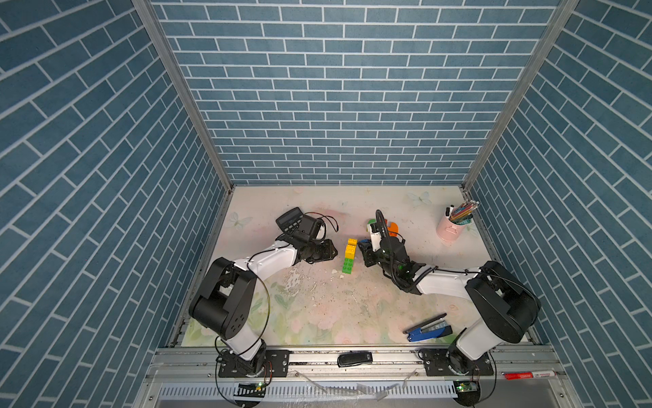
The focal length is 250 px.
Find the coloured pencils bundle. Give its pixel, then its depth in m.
(461, 215), 0.970 m
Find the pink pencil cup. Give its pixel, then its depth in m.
(449, 231), 0.983 m
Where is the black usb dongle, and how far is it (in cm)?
(351, 358), 73.3 cm
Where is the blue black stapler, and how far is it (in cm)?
(429, 330), 80.1 cm
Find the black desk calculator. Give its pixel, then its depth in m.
(283, 222), 1.058 m
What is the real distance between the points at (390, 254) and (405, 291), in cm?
10.7
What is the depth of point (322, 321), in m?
0.836
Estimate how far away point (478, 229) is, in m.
1.088
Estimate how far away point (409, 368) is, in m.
0.747
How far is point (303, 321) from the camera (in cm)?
83.6
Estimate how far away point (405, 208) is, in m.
1.152
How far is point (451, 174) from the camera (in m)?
1.225
